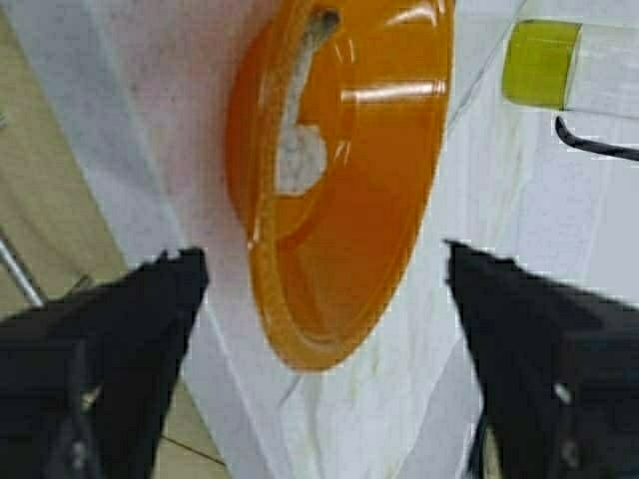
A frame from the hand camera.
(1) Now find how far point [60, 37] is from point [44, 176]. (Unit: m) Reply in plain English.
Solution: The 3D distance between point [44, 176] and point [60, 37] comes to 0.143 metres.
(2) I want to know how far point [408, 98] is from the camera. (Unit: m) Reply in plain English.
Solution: The z-distance from the camera to point [408, 98] is 0.301 metres.
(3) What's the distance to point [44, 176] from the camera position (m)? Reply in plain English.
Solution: Along the camera's viewing axis, point [44, 176] is 0.290 metres out.
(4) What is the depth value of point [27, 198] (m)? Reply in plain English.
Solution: The camera's distance to point [27, 198] comes out to 0.307 metres.
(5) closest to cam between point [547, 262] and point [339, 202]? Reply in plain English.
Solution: Between point [547, 262] and point [339, 202], the one that comes first in depth is point [339, 202].
